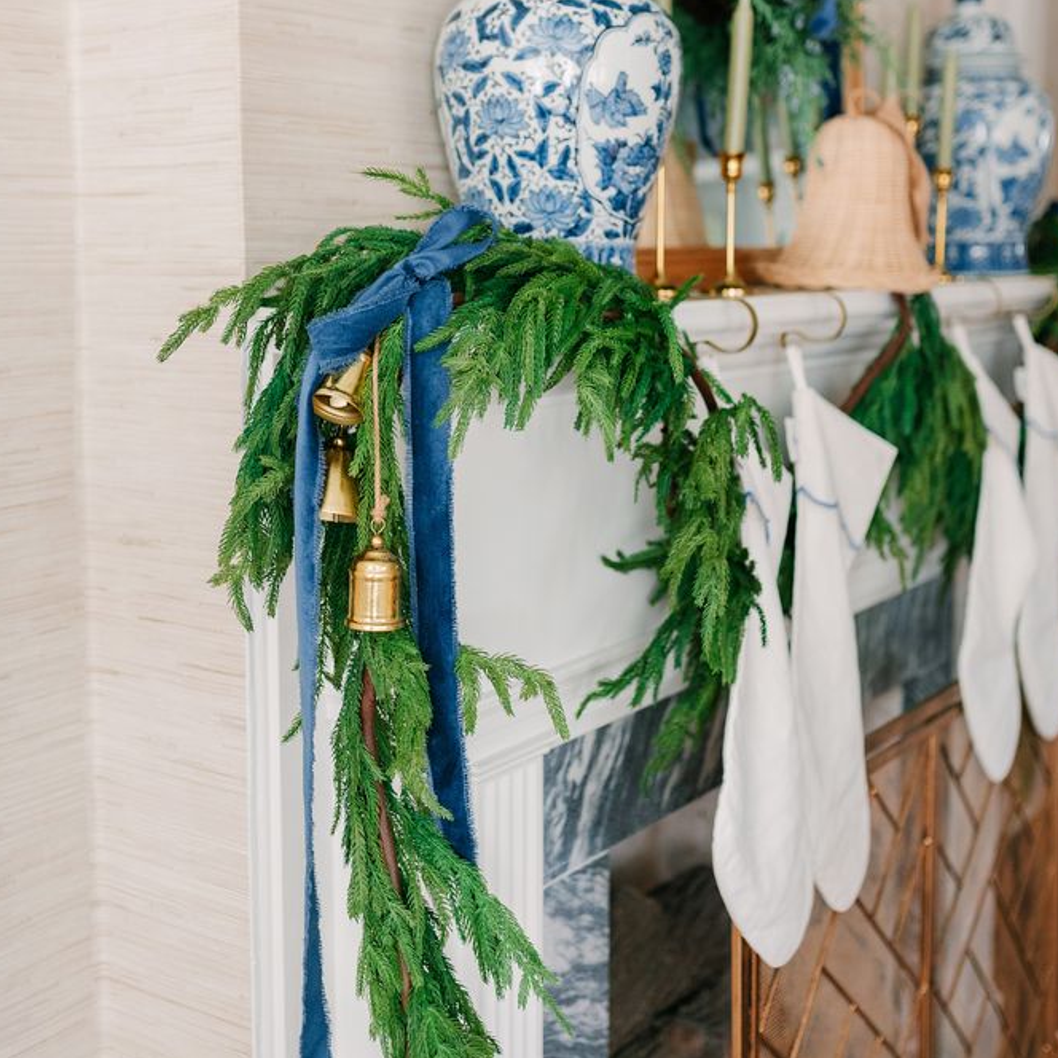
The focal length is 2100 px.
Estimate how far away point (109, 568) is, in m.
1.90
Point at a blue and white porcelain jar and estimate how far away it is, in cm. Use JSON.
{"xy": [558, 69], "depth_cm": 184.1}
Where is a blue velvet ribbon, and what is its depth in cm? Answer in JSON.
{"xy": [427, 580], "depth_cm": 166.9}
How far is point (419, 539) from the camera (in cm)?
167.3
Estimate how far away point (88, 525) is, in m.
1.91
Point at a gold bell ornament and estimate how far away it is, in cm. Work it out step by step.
Location: (378, 556)
Edges: (375, 630), (378, 341)
Span in pixels = sqrt((378 - 375)**2 + (630 - 341)**2) = 289 px
Actual span ~ 22.2 cm
Depth = focal length * actual span / span in pixels = 2100 * 22.2 / 289 = 161.3 cm
